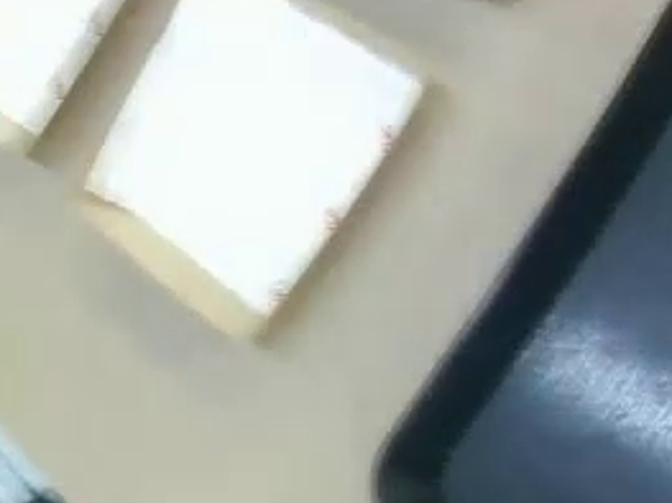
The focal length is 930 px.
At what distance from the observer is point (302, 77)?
1.425 ft

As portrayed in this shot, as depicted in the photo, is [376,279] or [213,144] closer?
[376,279]

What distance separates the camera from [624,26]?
0.39m

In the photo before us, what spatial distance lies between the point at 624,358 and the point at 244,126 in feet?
0.69

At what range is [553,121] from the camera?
396 mm

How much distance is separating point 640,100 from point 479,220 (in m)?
0.09

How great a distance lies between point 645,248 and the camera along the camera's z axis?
36.1cm

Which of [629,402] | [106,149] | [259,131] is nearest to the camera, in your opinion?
[629,402]

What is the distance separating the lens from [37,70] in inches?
20.54

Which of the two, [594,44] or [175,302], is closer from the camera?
[594,44]

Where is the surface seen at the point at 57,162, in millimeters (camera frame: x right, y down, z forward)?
(-155, -52, 505)

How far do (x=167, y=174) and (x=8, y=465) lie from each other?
0.32m

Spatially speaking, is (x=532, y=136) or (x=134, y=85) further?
(x=134, y=85)

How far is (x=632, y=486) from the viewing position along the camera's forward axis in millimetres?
342

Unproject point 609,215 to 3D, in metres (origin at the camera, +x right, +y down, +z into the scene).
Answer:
(0.112, -0.016, 0.370)

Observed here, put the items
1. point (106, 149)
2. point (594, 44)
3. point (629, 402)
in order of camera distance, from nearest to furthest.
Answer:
point (629, 402)
point (594, 44)
point (106, 149)

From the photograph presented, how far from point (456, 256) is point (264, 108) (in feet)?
0.39

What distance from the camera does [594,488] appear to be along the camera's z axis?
13.67 inches

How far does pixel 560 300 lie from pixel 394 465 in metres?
0.10

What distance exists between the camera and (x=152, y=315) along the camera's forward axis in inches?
18.04

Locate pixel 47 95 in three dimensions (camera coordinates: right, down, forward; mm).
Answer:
(-163, -92, 512)

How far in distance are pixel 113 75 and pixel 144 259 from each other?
4.86 inches

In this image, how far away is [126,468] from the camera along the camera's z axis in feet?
1.46
